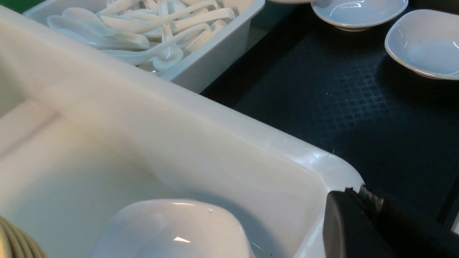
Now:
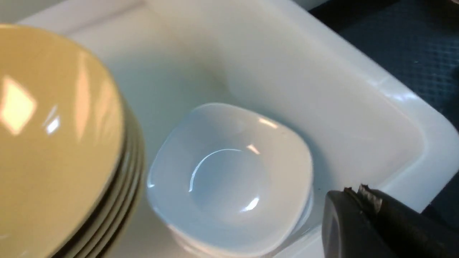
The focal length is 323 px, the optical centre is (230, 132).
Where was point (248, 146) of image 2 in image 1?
[176, 238]
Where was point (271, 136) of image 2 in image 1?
[199, 219]
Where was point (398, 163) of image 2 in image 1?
[315, 215]
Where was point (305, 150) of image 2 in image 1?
[236, 222]
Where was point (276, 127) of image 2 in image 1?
[202, 207]
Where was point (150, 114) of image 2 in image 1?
[76, 232]
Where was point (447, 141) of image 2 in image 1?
[348, 180]
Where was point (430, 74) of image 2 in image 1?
[343, 101]
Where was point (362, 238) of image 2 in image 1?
on the gripper
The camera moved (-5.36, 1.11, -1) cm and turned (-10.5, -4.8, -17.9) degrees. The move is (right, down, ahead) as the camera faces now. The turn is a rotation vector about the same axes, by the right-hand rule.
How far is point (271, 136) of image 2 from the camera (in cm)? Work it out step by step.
Same point in image 1: (199, 219)
Lens distortion: small
Corrected for the turn = (199, 219) rotated by (10.5, 4.8, 17.9) degrees = (211, 149)
Disparity in x = 211 - 271 = -60 px
Pixels from centre = 211 - 230 = -19 px
Depth = (focal length × move right - pixels from centre × move ahead) / disparity = (323 × (-5.36) - (-19) × (-1)) / (-60) = (-1731.28 - 19) / (-60) = -1750.28 / (-60) = 29.2 cm
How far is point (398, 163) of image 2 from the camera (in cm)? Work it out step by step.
Same point in image 1: (315, 215)
Lens distortion: small
Corrected for the turn = (315, 215) rotated by (10.5, 4.8, 17.9) degrees = (320, 182)
Disparity in x = 320 - 398 = -78 px
Pixels from centre = 320 - 230 = 90 px
Depth = (focal length × move right - pixels from centre × move ahead) / disparity = (323 × (-5.36) - 90 × (-1)) / (-78) = (-1731.28 - (-90)) / (-78) = -1641.28 / (-78) = 21.0 cm
